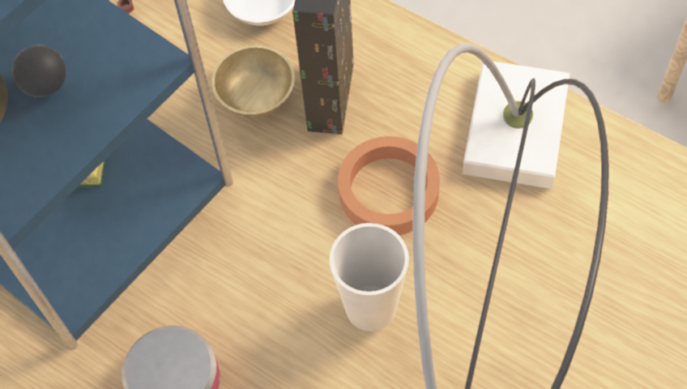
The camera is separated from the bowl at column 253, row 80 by one thousand one hundred seventy-five millimetres.
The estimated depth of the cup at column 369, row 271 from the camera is one thousand thirty-four millimetres.
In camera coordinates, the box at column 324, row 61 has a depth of one thousand thirty-one millimetres.
